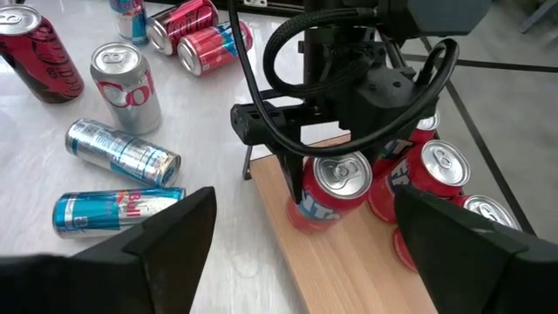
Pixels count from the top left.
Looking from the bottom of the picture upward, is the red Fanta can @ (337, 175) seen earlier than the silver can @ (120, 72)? yes
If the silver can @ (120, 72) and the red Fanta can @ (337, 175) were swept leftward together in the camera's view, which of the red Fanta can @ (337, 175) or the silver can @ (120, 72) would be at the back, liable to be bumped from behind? the red Fanta can
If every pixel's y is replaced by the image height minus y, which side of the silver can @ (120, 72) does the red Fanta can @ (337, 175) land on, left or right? right
